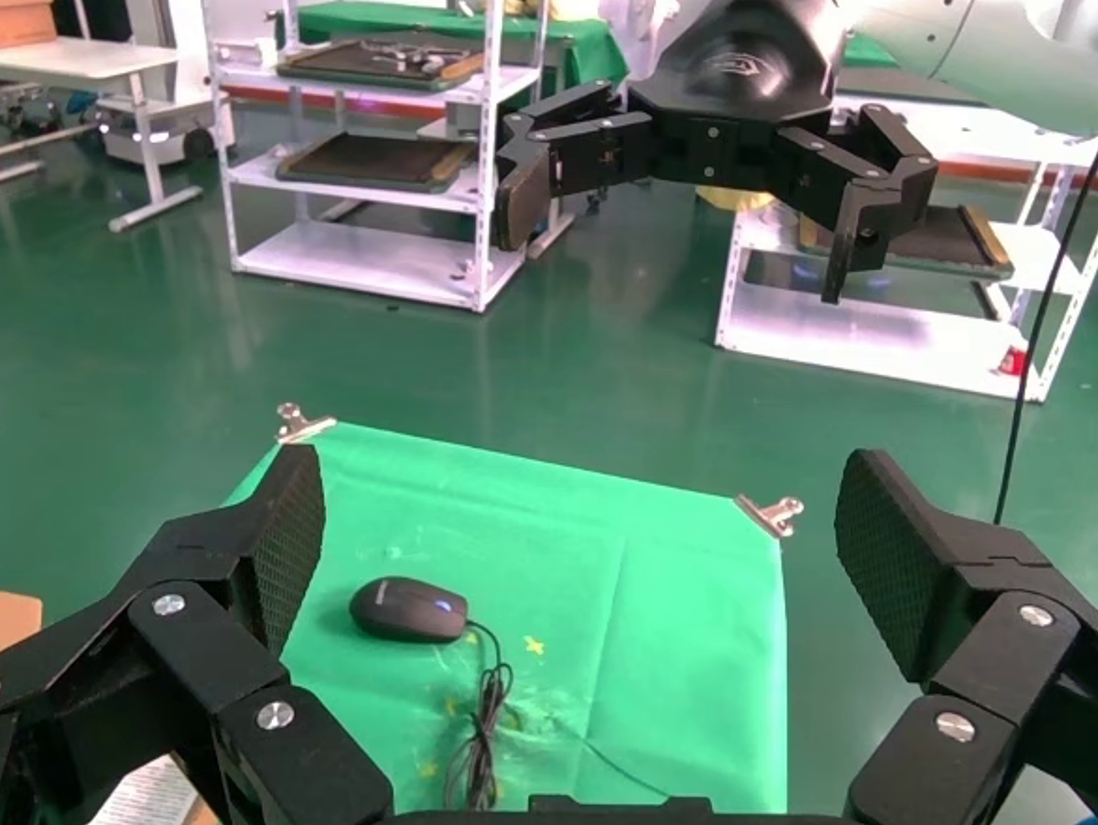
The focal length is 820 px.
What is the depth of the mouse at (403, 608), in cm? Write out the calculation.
Actual size: about 11.3 cm
Opposite edges: (352, 601), (467, 618)
Size in pixels = sqrt((467 - 352)^2 + (618 - 601)^2) = 116 px
Depth = focal length * actual size / size in pixels = 820 * 11.3 / 116 = 79.9 cm
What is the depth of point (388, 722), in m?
0.70
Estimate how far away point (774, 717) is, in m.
0.74
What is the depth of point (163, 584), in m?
0.11
